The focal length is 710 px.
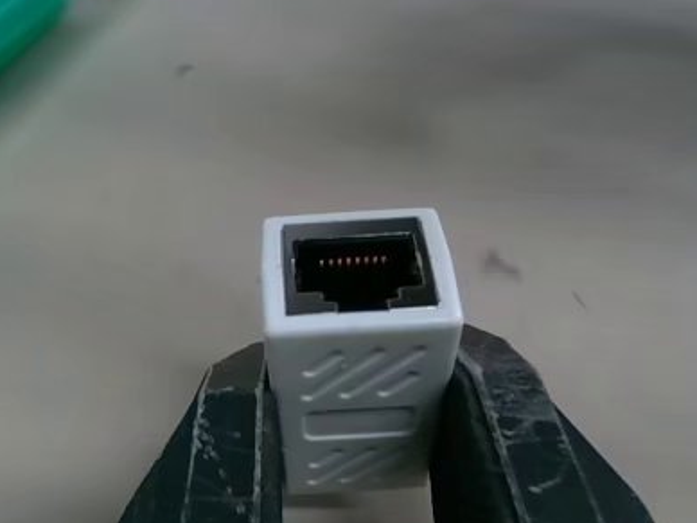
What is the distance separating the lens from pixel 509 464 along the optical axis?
2.58 inches

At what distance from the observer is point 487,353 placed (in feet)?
0.28

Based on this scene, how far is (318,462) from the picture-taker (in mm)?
87

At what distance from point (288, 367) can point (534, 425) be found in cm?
2.6

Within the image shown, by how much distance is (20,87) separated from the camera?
0.615ft

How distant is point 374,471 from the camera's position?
0.09m

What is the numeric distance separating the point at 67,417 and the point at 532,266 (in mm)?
88

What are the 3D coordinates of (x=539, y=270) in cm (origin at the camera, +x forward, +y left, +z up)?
(13.7, -3.6, -0.2)

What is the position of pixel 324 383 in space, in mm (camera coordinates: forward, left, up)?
(79, 3, -14)

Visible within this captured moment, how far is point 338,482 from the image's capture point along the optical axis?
0.09 meters

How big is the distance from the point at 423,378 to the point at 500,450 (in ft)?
0.05

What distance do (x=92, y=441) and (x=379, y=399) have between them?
4.8cm

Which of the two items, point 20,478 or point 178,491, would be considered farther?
point 20,478

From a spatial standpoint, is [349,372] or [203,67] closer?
[349,372]

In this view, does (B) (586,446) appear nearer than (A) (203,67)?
Yes

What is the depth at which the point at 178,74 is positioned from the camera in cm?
19.6

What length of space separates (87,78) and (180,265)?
88 mm

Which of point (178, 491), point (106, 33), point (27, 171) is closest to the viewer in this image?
point (178, 491)

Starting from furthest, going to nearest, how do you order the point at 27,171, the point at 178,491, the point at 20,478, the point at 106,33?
the point at 106,33
the point at 27,171
the point at 20,478
the point at 178,491

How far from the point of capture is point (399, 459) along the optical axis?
0.288 feet

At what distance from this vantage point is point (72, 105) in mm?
181

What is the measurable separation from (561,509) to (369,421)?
2.7cm

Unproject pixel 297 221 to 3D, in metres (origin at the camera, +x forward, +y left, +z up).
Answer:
(0.089, 0.007, 0.005)
